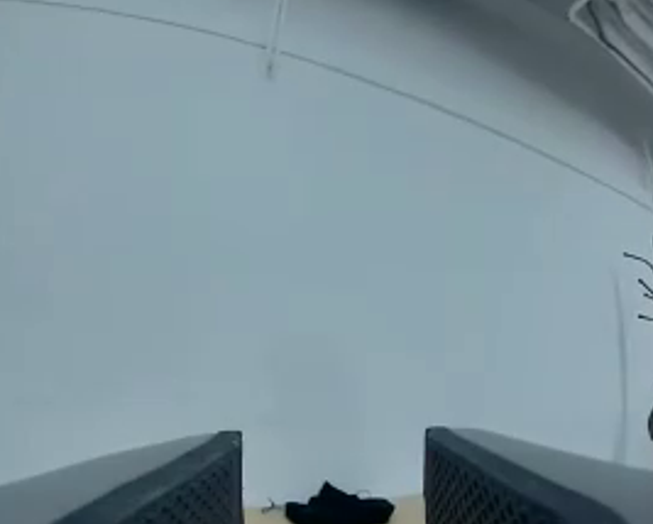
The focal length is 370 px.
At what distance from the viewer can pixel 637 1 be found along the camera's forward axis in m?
1.43

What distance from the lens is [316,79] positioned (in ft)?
3.81

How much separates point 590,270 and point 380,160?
114.4 centimetres

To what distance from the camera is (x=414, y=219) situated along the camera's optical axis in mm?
1166

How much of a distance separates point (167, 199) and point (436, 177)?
87.7 cm

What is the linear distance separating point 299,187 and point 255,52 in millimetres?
497

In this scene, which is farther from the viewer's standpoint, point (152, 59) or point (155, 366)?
point (152, 59)

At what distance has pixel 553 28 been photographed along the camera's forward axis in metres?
1.95

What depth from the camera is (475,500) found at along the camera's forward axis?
7.2 centimetres

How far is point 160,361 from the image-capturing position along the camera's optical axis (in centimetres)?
81.3

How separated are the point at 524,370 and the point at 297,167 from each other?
41.04 inches

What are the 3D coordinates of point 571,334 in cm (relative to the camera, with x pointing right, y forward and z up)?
(99.8, 133.4, -30.0)

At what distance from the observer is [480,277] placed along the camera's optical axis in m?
1.21

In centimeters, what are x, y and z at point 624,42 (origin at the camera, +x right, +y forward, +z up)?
(156.1, 143.4, 114.6)

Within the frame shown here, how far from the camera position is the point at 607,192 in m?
1.71

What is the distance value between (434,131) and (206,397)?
3.804ft

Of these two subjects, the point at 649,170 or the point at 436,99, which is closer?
the point at 436,99

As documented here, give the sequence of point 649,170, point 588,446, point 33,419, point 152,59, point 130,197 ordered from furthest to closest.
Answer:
point 649,170 > point 588,446 > point 152,59 > point 130,197 > point 33,419

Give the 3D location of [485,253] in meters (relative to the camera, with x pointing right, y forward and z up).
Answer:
(0.563, 1.247, 0.029)

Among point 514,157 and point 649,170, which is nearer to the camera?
point 514,157

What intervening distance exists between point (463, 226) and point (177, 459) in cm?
127.8

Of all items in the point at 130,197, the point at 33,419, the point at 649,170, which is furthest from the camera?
the point at 649,170

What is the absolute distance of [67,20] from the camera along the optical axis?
88.8 cm
